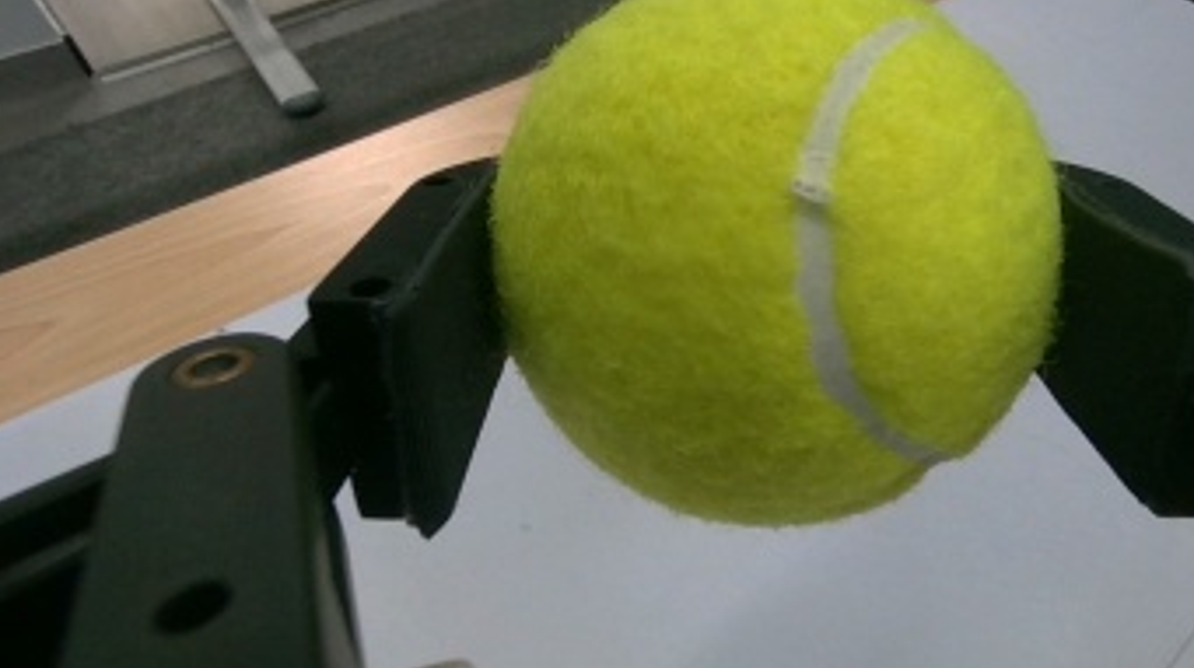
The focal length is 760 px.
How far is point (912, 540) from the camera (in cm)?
25.9
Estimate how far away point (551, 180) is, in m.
0.084
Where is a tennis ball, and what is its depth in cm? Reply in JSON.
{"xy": [779, 197], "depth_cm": 7.4}
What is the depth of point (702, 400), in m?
0.081
